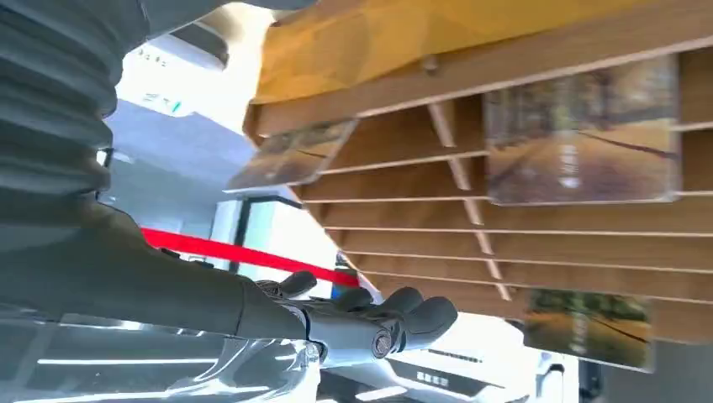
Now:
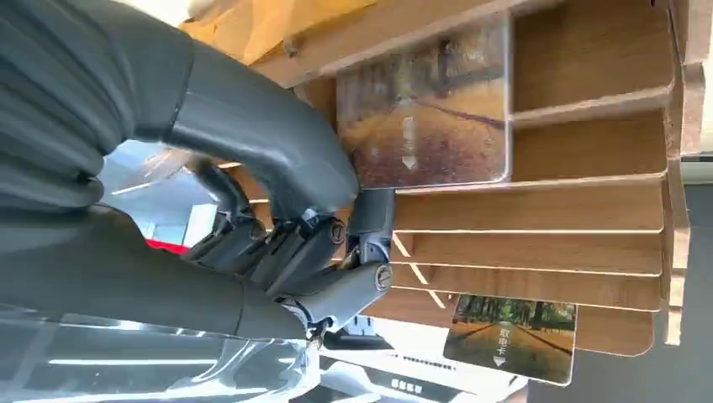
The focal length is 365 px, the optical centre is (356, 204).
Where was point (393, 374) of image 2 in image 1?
[417, 366]
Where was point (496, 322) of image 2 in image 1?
[570, 314]
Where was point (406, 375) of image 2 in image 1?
[431, 368]
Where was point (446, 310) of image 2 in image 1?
[511, 302]
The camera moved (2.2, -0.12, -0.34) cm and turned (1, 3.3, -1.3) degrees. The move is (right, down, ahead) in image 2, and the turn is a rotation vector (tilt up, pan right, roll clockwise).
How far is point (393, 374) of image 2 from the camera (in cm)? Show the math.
Match in image 1: (417, 366)
Lens distortion: small
Corrected for the turn = (417, 366) rotated by (-1, -3.3, 1.3) degrees = (392, 374)
Shift in x = 392 - 393 = -1 px, too small to triangulate
Estimated depth ≈ 539.9 cm
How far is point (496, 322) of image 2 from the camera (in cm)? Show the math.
Match in image 1: (570, 314)
Lens distortion: small
Corrected for the turn = (570, 314) rotated by (-1, -3.3, 1.3) degrees = (541, 322)
Shift in x = 541 - 496 = 45 px
Pixels from centre = 541 - 356 = 185 px
Depth = (focal length × move right - pixels from centre × move ahead) / shift = (365 × 2.2 - 185 × (-0.34)) / 45 = (803 - (-62.9)) / 45 = 865.9 / 45 = 19.2 cm
